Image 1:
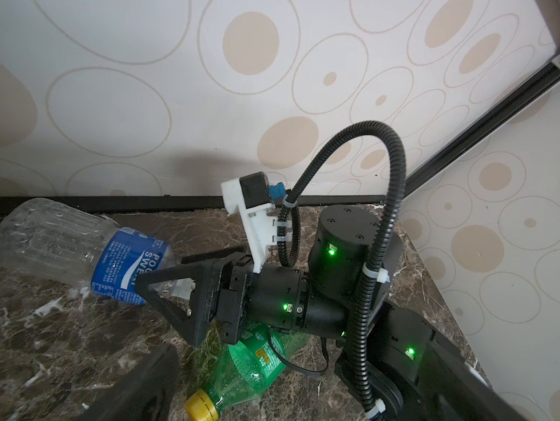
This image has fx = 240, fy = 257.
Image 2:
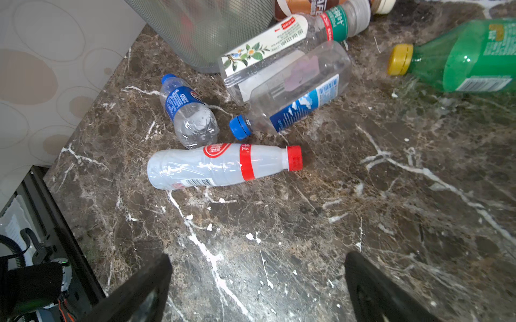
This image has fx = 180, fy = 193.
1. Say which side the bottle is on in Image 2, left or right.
Right
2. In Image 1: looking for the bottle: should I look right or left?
Left
